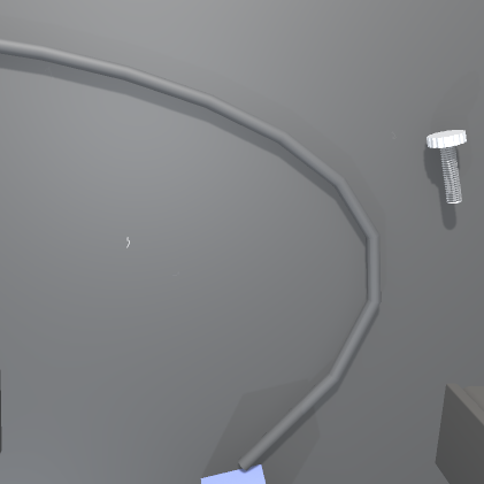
If the gripper moves 0.07 m in the direction it points, is it still short of the bolt at pixel x=448, y=160, or not?
Answer:
yes
If the gripper moves 0.2 m in the direction it points, is it still short of the spot at x=281, y=267, or not?
Answer:
no
If the gripper moves 0.3 m in the direction it points, is it still short of the spot at x=68, y=394, or not?
Answer:
no
If the gripper moves 0.11 m in the direction it points, is it still short of the spot at x=291, y=415, or not?
Answer:
yes
